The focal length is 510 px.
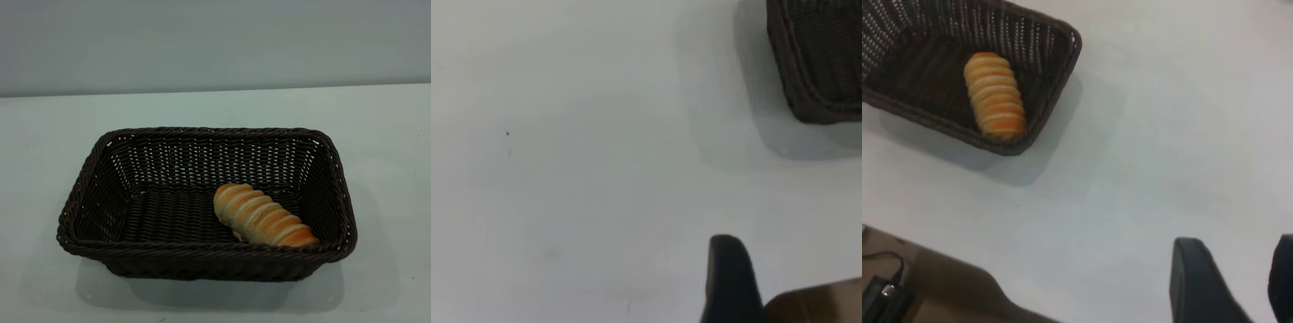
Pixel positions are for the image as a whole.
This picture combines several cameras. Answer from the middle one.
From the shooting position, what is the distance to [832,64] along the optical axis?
1.797ft

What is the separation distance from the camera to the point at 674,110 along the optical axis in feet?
1.77

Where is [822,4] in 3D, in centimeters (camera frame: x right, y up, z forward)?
(19.2, 17.2, 56.9)

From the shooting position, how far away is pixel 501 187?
1.649 feet

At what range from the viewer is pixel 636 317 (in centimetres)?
46.0

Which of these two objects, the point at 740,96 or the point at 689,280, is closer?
the point at 689,280

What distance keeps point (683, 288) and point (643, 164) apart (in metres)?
0.13

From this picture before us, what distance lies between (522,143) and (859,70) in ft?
1.17

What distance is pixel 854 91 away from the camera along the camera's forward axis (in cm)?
53.7

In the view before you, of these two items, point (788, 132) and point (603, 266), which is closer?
point (603, 266)

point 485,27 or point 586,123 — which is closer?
point 586,123

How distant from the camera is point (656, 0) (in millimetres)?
589

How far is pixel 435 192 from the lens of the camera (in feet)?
1.64

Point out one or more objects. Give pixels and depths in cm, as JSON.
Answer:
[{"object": "basket", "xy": [832, 30], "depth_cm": 56.3}]

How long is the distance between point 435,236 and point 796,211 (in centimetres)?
34.2

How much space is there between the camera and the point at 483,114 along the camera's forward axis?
531 millimetres

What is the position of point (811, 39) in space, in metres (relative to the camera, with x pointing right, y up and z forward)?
(0.176, 0.131, 0.559)

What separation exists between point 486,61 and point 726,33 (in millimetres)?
264
